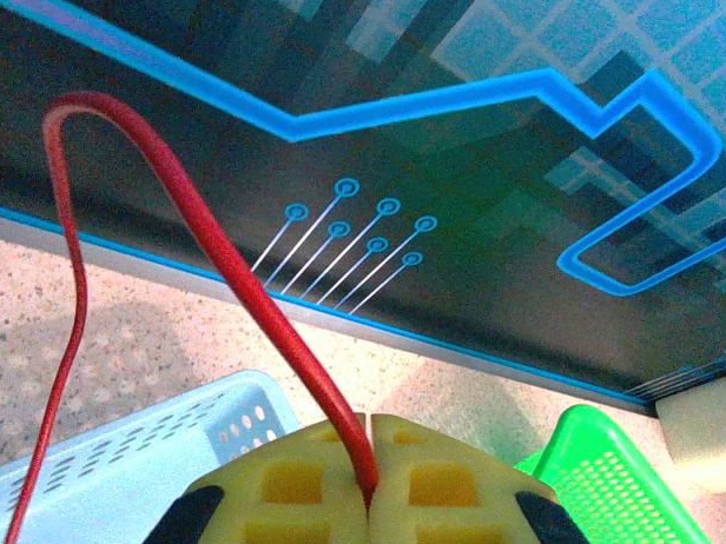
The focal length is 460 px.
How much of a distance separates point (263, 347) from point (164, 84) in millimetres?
199

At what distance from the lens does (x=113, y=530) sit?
243mm

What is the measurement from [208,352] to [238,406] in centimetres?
8.1

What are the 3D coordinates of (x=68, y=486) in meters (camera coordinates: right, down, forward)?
(-0.154, 0.113, 0.237)

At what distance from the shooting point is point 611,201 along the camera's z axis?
0.350 meters

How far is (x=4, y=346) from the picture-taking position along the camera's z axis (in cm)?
26.0

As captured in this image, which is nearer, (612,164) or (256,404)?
(256,404)

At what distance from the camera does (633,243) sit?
0.396 m

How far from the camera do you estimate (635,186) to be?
0.339 metres

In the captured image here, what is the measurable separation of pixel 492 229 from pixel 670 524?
0.318 meters

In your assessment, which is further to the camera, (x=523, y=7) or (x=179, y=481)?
(x=179, y=481)

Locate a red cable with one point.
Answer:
[238,267]

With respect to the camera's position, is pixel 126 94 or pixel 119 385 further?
pixel 119 385

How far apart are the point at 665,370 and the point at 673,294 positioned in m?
0.225

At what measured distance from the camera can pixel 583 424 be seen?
1.324 feet

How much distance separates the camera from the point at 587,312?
0.489m

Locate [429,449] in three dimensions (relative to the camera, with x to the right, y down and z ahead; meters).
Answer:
(0.011, 0.029, 0.075)

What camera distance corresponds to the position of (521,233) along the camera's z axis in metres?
0.375

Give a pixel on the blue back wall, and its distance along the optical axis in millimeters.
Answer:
[480,167], 314 millimeters
